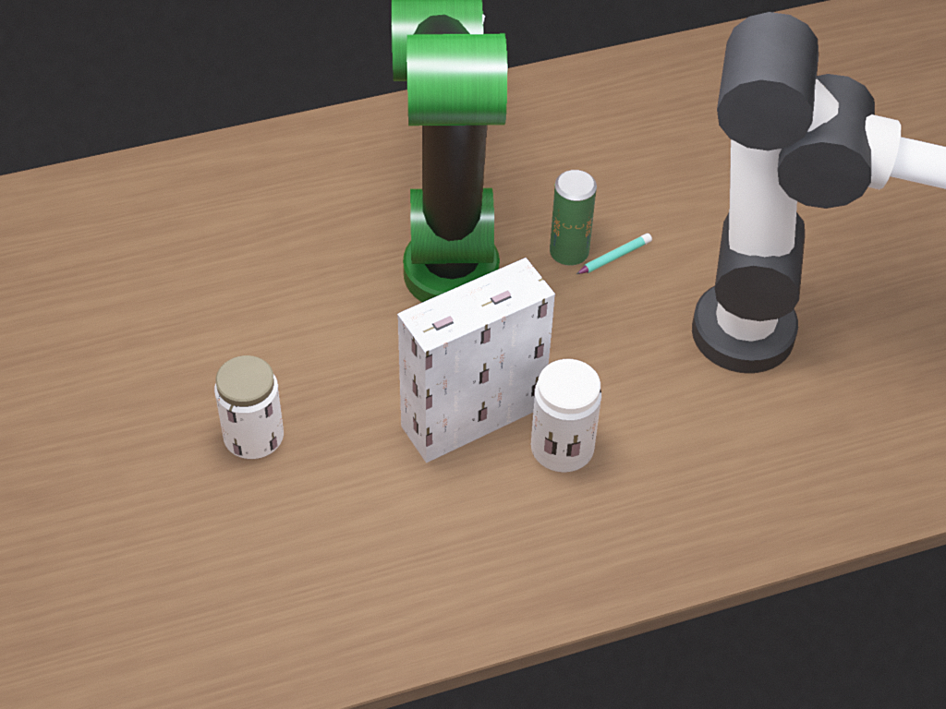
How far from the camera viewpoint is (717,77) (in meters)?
2.356

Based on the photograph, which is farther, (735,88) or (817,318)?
(817,318)

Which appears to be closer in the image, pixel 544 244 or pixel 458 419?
pixel 458 419

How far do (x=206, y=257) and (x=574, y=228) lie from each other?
0.489 m

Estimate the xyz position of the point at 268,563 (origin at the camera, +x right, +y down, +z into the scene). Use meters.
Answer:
(-0.235, 0.240, 1.839)

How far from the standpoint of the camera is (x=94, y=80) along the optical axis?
3.582m

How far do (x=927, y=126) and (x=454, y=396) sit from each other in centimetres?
89.2

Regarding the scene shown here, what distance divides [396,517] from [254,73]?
1.955 m

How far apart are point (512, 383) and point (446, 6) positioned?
0.446 m

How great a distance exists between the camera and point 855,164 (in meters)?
1.716

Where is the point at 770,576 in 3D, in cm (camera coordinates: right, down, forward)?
(34.2, 25.5, 184.0)

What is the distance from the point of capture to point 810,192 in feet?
5.775

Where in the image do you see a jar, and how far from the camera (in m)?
[565, 415], 1.831 m

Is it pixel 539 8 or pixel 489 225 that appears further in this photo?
pixel 539 8

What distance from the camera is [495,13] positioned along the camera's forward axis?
3747 mm

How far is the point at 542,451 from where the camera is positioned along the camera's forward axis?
1901 millimetres

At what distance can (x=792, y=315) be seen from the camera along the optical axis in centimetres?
203.4

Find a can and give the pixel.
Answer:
(572, 217)

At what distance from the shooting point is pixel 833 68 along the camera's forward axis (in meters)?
2.372
